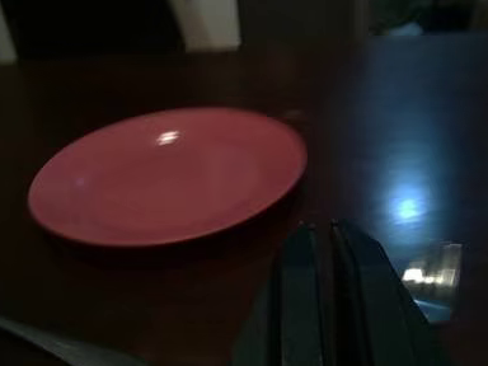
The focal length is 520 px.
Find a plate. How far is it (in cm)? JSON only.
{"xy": [170, 174], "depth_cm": 38.7}
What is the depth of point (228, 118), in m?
0.434
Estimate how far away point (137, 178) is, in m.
0.387
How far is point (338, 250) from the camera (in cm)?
9.5
